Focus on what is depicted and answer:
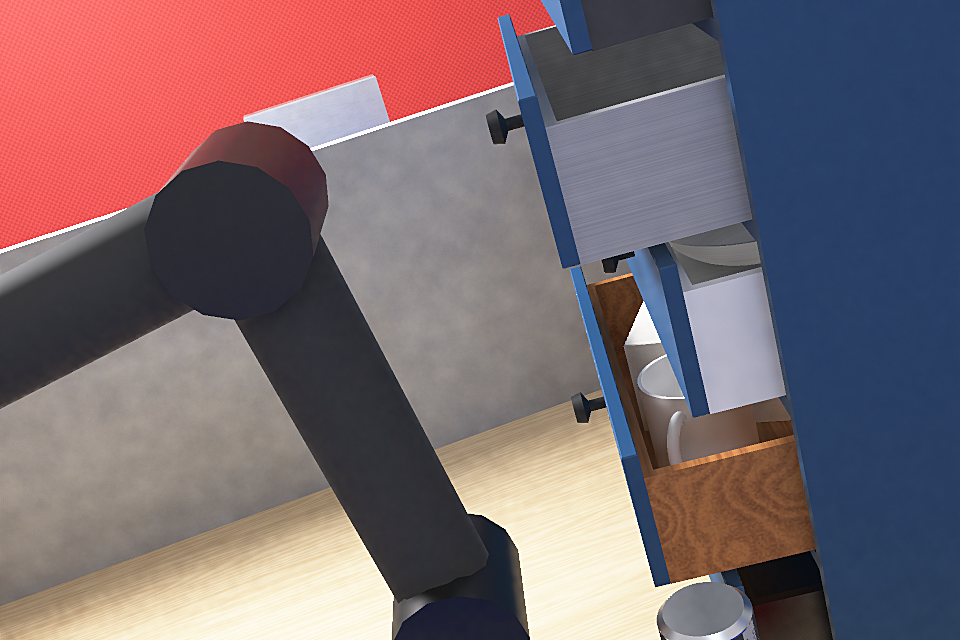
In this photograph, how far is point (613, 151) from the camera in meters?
0.68

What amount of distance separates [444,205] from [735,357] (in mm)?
622

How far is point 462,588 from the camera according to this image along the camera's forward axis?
709 millimetres

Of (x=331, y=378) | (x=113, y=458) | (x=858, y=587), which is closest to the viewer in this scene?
(x=331, y=378)

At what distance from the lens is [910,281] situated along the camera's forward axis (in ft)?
2.28

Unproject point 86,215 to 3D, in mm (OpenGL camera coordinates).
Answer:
(-1279, 340, -3566)

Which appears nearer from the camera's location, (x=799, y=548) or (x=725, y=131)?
(x=725, y=131)

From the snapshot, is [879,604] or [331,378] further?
[879,604]

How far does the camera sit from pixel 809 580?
96.0 cm

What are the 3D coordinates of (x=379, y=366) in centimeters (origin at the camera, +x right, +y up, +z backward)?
(-6.2, -2.9, -67.8)

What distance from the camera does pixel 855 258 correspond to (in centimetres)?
68.8

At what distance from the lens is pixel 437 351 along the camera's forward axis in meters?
1.36

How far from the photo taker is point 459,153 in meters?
1.28

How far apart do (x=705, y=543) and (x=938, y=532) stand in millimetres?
160

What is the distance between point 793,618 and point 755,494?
0.12 meters

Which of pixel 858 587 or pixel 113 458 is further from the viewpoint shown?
pixel 113 458

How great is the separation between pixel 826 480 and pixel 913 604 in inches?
5.06

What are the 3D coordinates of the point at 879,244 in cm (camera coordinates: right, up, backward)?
(24.9, 4.7, -68.4)

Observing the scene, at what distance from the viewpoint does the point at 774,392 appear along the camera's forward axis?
0.75 m

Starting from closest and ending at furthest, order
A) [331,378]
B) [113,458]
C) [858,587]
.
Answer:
[331,378]
[858,587]
[113,458]

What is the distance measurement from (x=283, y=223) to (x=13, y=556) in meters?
0.92

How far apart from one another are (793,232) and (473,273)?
68.5 cm

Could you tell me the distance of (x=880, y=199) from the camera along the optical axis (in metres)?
0.67
